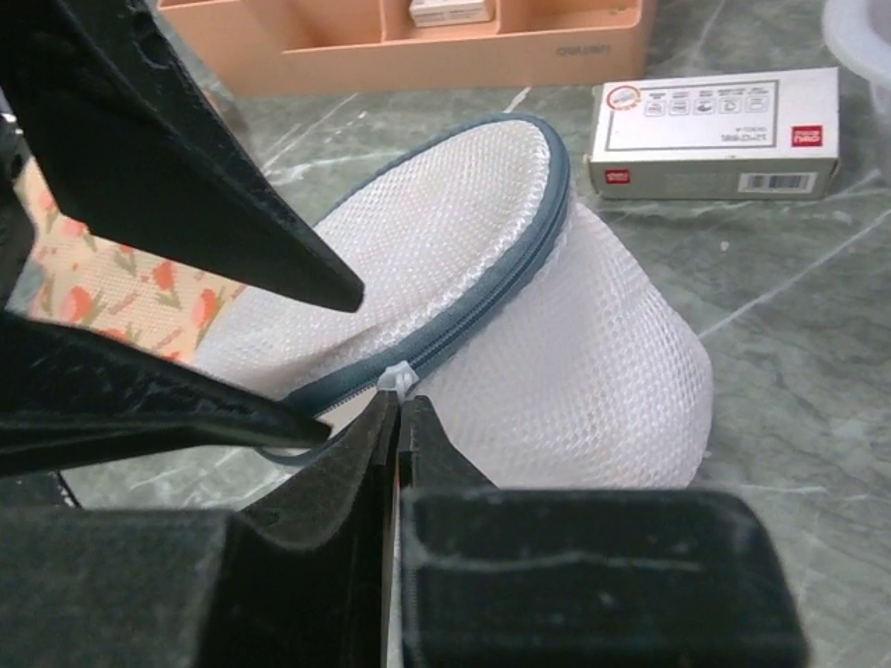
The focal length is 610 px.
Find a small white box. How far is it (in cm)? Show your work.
Location: (700, 138)
Opposite edges: (713, 77), (713, 198)
Span in pixels = 198 - 77 = 121 px
Real span ≈ 6.1 cm
Depth = focal length · real span / span in pixels = 610 · 6.1 / 121 = 30.8 cm
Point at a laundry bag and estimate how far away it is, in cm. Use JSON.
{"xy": [517, 323], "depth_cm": 16.4}
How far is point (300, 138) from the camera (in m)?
0.449
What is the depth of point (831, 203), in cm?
29.7
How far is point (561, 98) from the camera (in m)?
0.380
